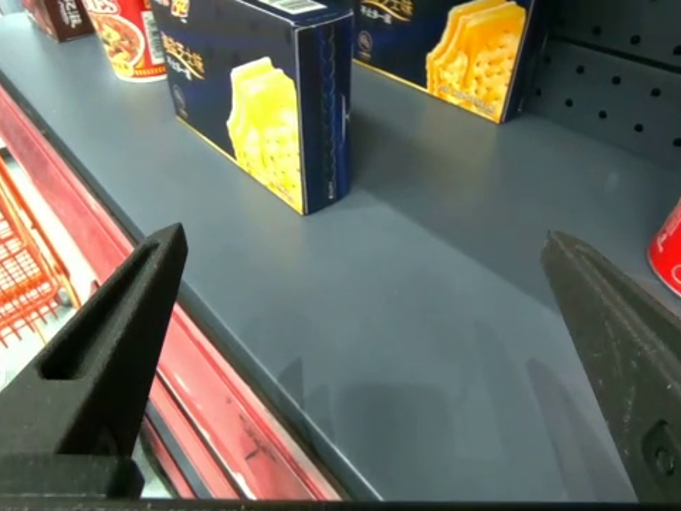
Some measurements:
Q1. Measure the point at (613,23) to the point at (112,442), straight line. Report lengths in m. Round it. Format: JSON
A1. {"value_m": 0.37}

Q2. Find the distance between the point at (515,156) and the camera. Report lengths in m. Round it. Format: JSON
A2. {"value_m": 0.31}

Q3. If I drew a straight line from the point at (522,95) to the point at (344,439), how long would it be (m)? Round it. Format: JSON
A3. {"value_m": 0.30}

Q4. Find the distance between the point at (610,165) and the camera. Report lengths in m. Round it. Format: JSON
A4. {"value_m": 0.30}

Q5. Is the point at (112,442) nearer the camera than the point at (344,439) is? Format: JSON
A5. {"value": true}

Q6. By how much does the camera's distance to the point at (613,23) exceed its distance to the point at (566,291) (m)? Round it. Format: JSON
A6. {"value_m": 0.20}

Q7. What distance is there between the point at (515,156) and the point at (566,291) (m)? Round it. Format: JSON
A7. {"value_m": 0.22}

